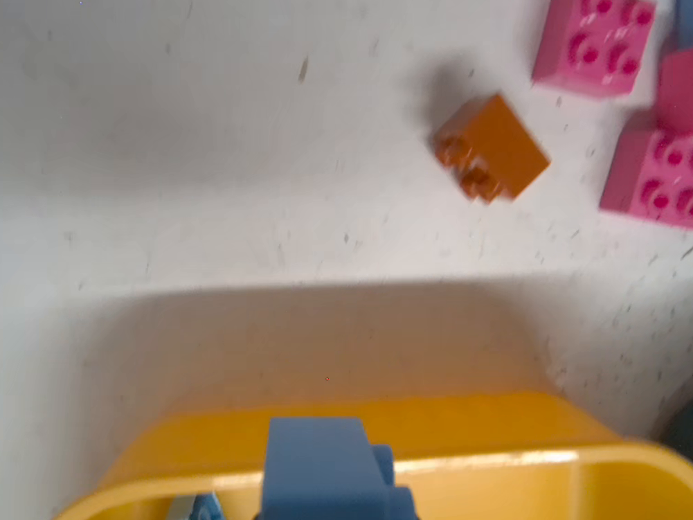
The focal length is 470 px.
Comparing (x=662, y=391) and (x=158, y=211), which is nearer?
(x=158, y=211)

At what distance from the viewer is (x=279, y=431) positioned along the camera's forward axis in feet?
0.298

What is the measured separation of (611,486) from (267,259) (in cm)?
18.0

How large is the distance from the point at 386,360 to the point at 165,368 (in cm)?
9.6

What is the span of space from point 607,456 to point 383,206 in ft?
0.377

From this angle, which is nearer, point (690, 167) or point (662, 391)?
point (690, 167)

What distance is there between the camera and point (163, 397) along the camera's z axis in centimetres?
20.0

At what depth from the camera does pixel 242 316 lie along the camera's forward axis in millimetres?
199

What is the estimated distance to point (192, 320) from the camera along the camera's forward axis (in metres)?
0.196

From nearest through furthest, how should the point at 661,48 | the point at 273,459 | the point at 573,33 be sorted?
the point at 273,459 < the point at 573,33 < the point at 661,48

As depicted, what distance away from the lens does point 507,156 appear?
6.60 inches

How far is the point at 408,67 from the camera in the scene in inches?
7.42

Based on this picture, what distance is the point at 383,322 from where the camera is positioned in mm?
207

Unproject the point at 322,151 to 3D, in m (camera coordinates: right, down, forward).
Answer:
(-0.010, -0.041, 0.190)

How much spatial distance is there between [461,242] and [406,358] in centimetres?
5.4

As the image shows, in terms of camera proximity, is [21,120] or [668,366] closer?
[21,120]

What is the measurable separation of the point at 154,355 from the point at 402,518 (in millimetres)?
150

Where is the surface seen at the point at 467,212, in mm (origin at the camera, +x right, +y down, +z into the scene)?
(51, -19, 202)

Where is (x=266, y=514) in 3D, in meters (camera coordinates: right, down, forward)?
(-0.012, 0.036, 0.070)

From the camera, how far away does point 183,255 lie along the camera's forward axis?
0.191 meters

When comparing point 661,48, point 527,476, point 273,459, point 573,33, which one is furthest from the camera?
point 527,476

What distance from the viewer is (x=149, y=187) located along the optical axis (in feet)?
0.607

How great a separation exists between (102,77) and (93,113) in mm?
13
